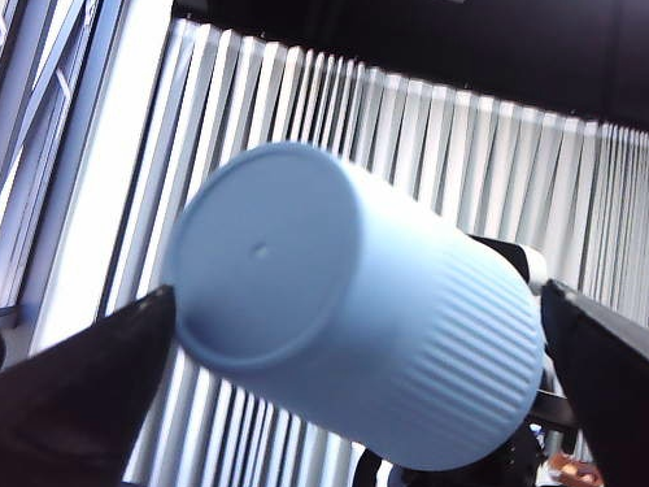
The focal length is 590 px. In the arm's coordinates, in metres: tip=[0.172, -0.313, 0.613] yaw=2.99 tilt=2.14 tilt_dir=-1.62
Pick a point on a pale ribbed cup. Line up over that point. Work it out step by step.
Pale ribbed cup: pixel (362, 311)
Where the gripper would land: (345, 397)
Gap right in the picture ≈ 0.001 m
Gap up in the picture ≈ -0.015 m, after correcting for the viewing angle (in raw pixels, the point is above the landing spot)
Picture right, in the arm's axes = (cos(yaw), sin(yaw)) = (cos(2.99), sin(2.99)) = (-0.989, 0.151)
Picture up, in the arm's axes = (-sin(yaw), cos(yaw)) = (-0.151, -0.989)
Move = gap right · picture right + gap up · picture up = 0.001 · (-0.989, 0.151) + (-0.015) · (-0.151, -0.989) = (0.001, 0.015) m
Goal = tip + move = (0.172, -0.313) + (0.001, 0.015) = (0.173, -0.298) m
Distance to move = √(0.001² + 0.015²) = 0.015 m
Lined up to begin with (within 0.02 m)? 0.015 < 0.02, so yes
